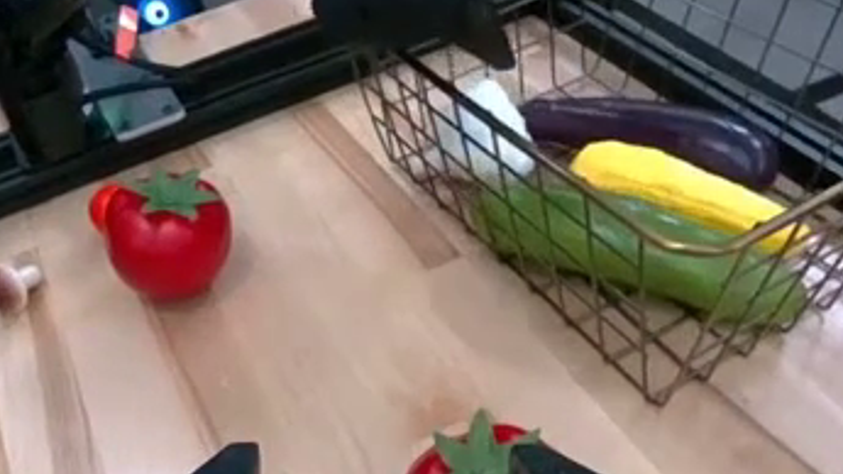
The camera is 30.9 centimetres above the table.
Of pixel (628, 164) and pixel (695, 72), pixel (628, 164) is higher.
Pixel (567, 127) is 2.3 centimetres above the table.
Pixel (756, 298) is 3.2 centimetres above the table.
